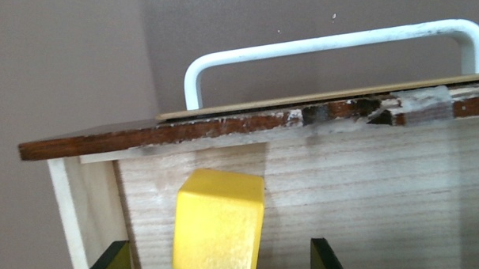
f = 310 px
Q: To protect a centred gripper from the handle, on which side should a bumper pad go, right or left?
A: right
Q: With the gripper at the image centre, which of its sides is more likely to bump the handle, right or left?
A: right
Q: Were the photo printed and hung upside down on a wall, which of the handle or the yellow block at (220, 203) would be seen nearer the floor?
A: the handle
